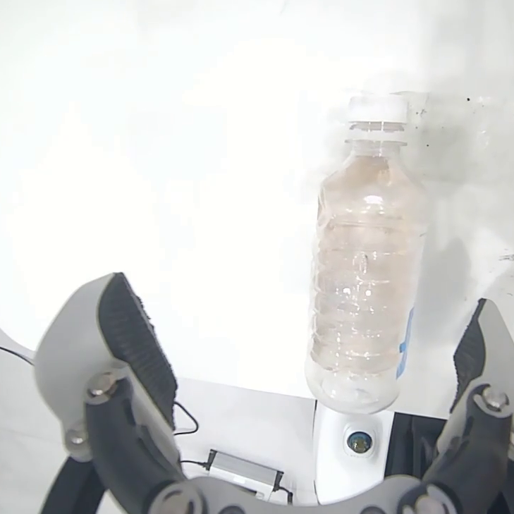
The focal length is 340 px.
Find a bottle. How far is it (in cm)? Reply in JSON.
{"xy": [371, 208], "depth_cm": 17.1}
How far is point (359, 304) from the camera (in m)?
0.186
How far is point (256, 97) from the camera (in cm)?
19.9
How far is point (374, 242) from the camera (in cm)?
17.3
